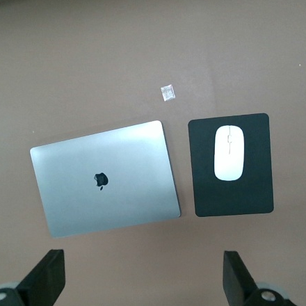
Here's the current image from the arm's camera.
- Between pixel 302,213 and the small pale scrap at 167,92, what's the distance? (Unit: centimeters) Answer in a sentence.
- The segment joining pixel 302,213 and the small pale scrap at 167,92 has a length of 37.5 cm.
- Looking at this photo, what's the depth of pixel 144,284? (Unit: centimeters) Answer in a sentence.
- The image puts pixel 144,284 at a depth of 60.7 cm.
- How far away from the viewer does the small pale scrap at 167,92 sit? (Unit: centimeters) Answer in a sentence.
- The distance from the camera to the small pale scrap at 167,92 comes out to 56.1 cm.
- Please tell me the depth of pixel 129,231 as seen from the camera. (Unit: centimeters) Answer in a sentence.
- From the viewpoint of this photo, pixel 129,231 is 60.0 cm away.
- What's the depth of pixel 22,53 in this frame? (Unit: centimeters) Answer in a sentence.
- Relative to the camera, pixel 22,53 sits at a depth of 59.9 cm.
